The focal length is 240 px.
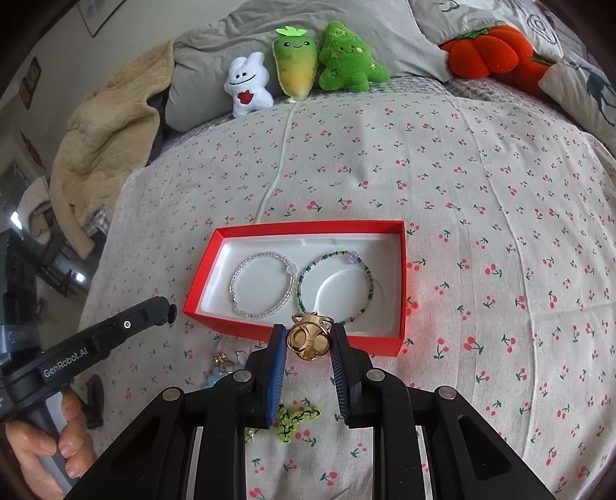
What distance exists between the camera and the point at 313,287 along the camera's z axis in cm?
18.5

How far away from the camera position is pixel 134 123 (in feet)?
1.73

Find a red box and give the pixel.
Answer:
(402, 269)

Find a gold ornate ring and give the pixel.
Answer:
(307, 338)

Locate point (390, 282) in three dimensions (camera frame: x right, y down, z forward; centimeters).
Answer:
(5.9, 0.9, 16.6)

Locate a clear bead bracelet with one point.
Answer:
(261,285)

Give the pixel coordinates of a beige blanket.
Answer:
(107,138)

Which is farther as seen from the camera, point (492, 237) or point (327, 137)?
point (327, 137)

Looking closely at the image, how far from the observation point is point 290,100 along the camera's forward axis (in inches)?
17.90

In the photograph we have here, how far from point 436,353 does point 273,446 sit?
15.1 cm

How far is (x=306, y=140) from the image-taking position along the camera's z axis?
0.32 m

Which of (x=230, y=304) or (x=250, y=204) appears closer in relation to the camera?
(x=230, y=304)

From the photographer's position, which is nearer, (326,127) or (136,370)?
(136,370)

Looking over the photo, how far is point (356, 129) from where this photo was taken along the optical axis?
11.53 inches

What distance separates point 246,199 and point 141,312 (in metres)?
0.22

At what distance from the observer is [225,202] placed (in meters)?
0.32

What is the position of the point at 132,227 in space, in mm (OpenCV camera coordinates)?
(-429, -105, 452)

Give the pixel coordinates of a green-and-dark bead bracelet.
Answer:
(335, 288)

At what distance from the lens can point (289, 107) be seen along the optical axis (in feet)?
1.23

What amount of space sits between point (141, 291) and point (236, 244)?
0.20 metres

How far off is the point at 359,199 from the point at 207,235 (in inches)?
7.91

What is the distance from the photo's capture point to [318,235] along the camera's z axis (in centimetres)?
19.9
